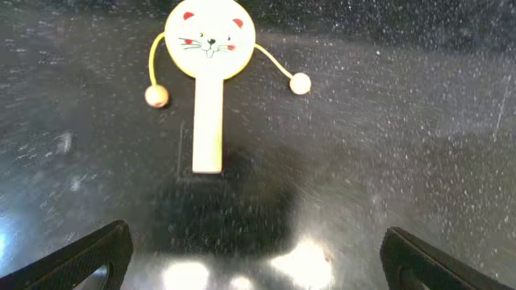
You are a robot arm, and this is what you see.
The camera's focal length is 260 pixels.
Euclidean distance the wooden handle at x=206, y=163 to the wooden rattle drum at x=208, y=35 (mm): 71
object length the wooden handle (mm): 52
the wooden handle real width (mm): 14
